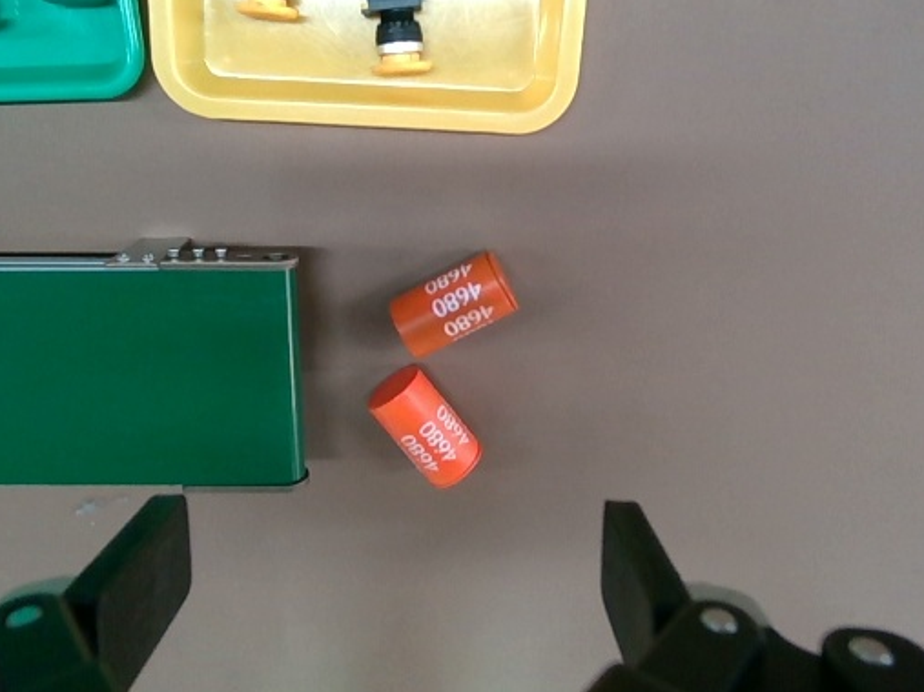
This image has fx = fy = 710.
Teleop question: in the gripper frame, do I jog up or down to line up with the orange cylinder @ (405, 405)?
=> down
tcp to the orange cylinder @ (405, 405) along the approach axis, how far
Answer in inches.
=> 12.6
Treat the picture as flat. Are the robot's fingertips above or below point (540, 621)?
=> above
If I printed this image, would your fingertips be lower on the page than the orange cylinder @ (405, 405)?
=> yes
